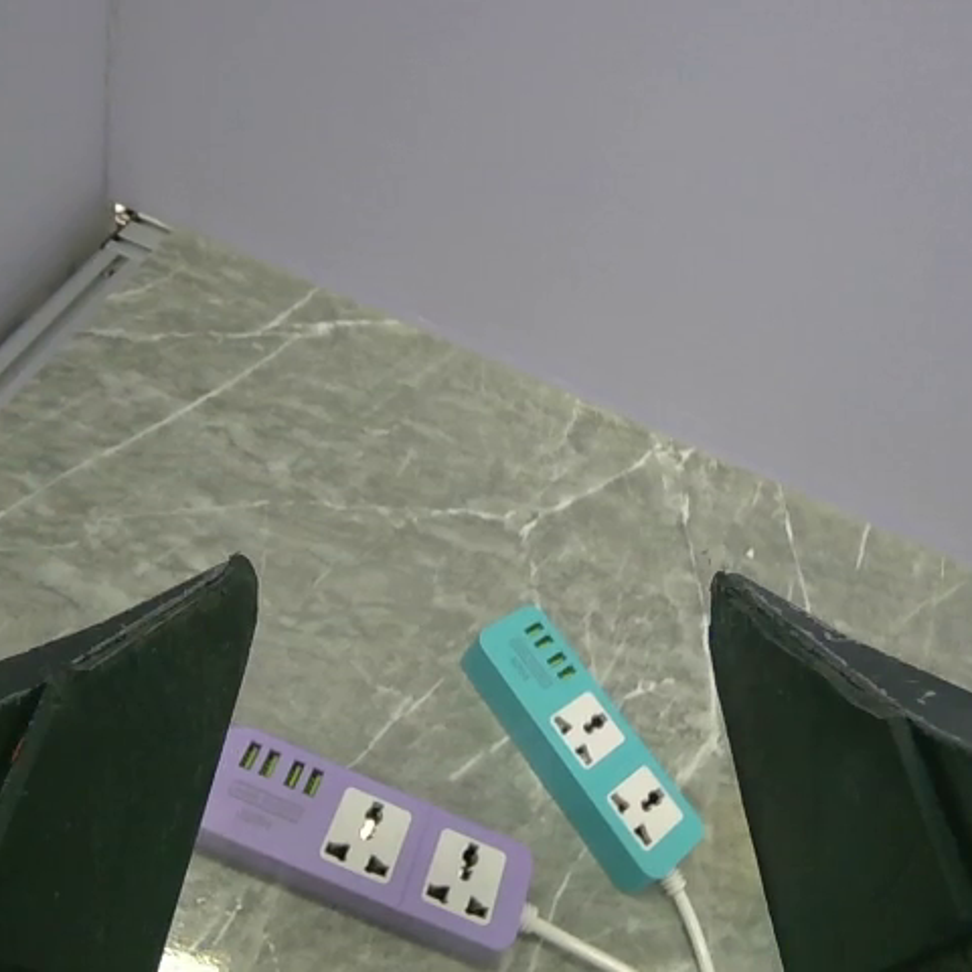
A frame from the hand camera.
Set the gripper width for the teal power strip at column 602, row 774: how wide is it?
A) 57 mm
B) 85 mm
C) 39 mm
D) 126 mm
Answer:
A) 57 mm
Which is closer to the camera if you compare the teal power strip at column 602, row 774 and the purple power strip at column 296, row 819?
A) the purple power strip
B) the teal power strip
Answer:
A) the purple power strip
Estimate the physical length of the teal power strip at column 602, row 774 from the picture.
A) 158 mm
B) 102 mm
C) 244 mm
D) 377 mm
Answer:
A) 158 mm
